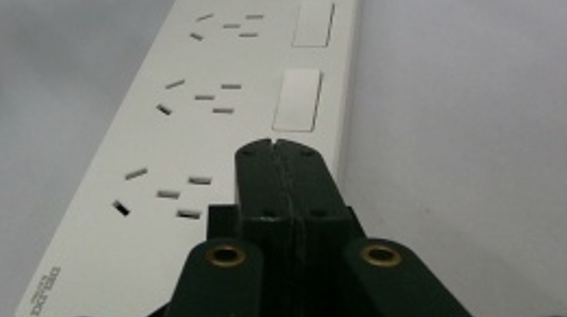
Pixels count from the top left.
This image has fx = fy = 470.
How wide does the small white switch at (298, 100) measure in cm? Leave out the unit.
1.4
how far is it the small white switch at (298, 100) to the power strip at (244, 77)
In cm, please. Leave out the unit.
2.7
